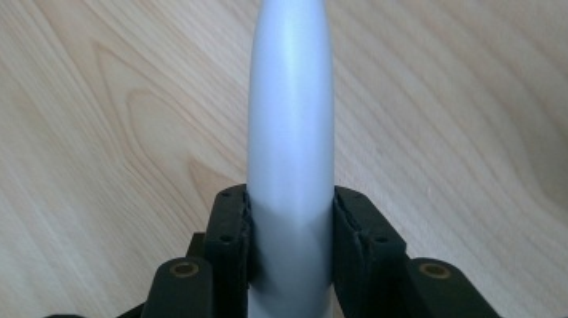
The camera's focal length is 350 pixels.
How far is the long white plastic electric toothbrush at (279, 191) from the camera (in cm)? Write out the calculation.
Real span ≈ 2.2 cm
Edges: (248, 191), (331, 192)
Apparent span = √((331 - 248)² + (192 - 191)²) = 83 px
Depth = focal length · real span / apparent span = 350 · 2.2 / 83 = 9.3 cm
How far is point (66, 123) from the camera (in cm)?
15.5
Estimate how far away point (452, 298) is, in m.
0.06
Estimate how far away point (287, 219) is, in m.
0.09
